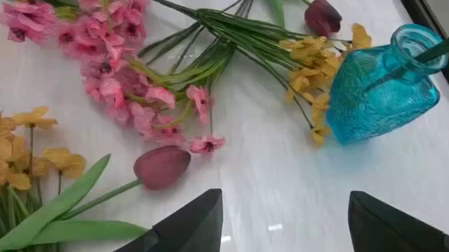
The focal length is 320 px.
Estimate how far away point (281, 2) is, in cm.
40.3
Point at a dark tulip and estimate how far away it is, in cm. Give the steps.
Pixel: (161, 164)
Edge pixels: (142, 181), (181, 150)
Size in pixels = √((181 - 142)² + (181 - 150)²) = 50 px
Actual size ≈ 4.1 cm
Depth = focal length · actual size / size in pixels = 320 · 4.1 / 50 = 26.2 cm
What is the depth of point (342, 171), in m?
0.327
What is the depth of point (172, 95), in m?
0.277
